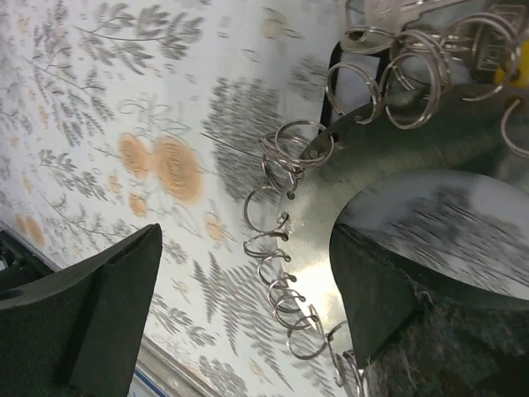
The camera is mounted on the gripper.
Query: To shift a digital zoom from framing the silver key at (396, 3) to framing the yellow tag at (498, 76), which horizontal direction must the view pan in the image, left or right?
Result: right
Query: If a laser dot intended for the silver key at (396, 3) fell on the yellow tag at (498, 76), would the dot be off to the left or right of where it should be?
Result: right
